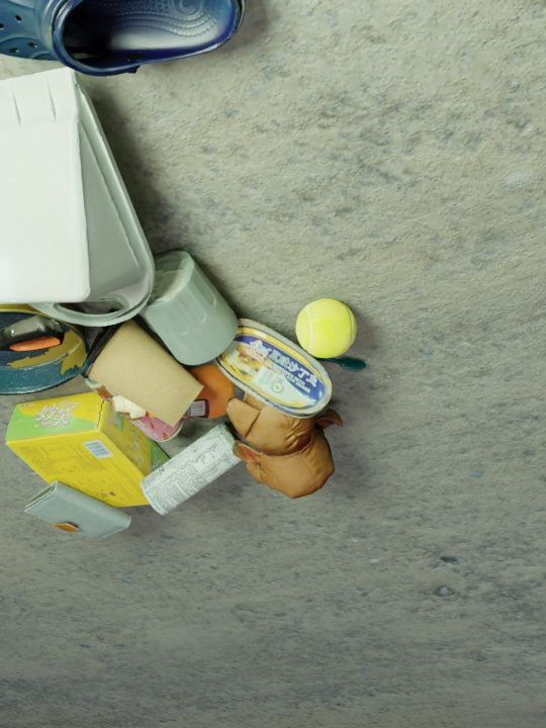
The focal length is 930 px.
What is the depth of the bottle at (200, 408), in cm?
114.2
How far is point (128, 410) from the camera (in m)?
1.167
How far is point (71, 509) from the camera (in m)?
1.356
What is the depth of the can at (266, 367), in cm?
105.5
